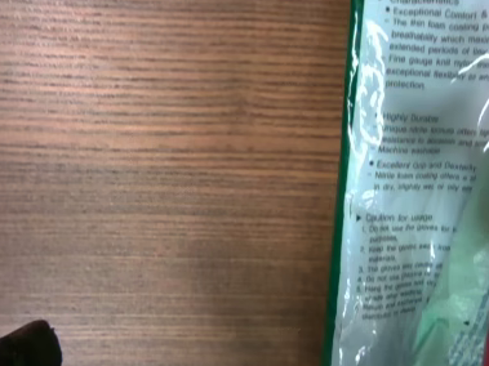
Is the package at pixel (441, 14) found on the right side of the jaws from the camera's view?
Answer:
Yes
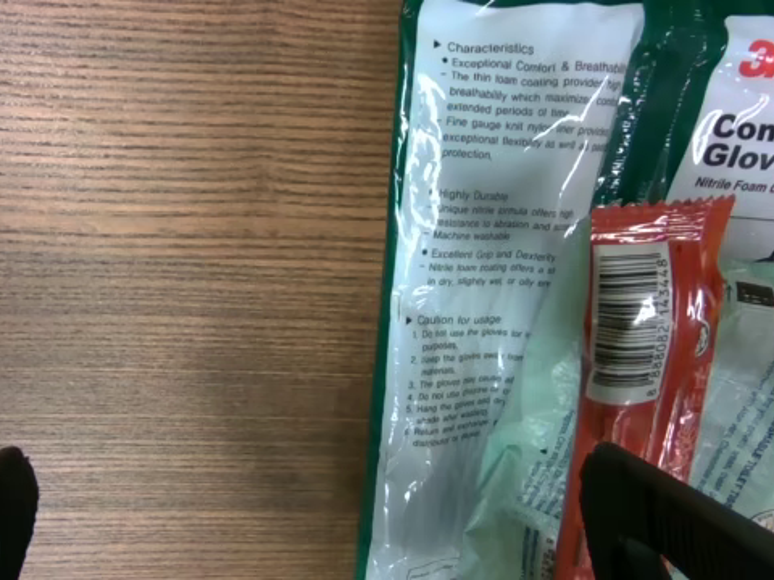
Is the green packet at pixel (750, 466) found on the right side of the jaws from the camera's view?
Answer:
Yes
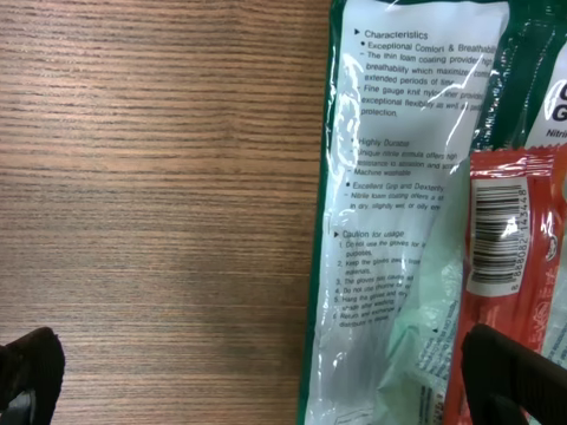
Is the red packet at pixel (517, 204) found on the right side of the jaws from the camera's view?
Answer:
Yes
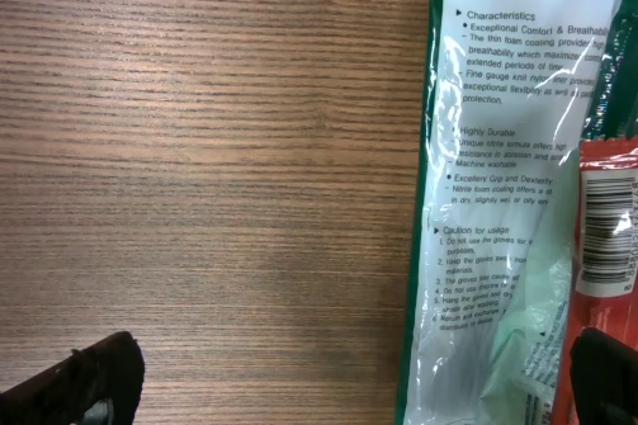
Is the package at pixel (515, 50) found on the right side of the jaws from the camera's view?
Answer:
Yes
